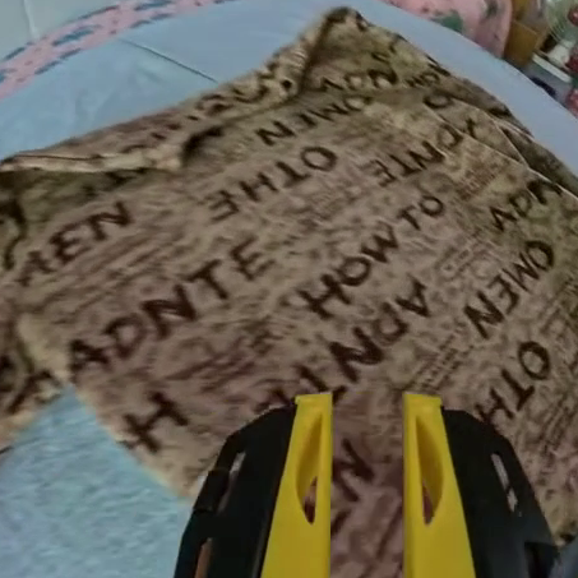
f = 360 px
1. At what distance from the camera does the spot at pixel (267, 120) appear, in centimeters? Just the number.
48.3
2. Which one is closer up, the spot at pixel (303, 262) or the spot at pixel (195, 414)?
spot at pixel (195, 414)
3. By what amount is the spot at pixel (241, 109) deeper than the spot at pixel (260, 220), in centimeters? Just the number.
10.3
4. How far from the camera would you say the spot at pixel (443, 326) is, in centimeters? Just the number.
33.1
